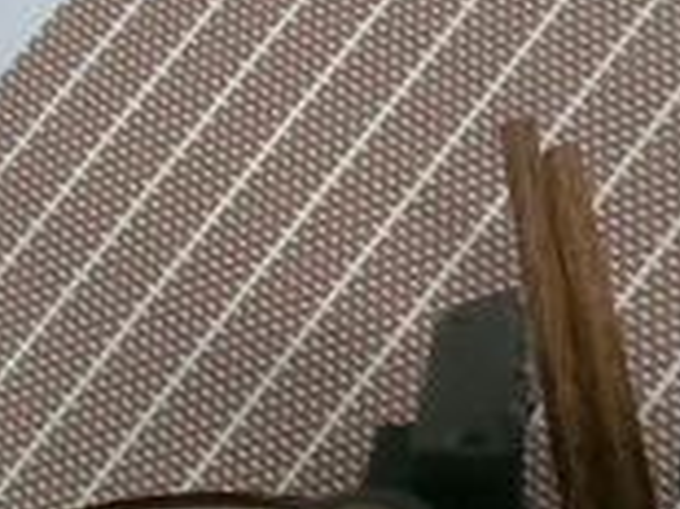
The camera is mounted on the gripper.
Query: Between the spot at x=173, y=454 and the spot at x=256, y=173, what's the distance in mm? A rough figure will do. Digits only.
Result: 48
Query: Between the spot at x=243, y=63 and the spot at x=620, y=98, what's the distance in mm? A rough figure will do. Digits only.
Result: 66
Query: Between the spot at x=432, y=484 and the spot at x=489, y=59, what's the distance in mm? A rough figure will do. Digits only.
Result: 101
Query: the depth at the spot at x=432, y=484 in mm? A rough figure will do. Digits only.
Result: 75
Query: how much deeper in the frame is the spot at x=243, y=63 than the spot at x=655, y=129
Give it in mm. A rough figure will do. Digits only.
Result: 25
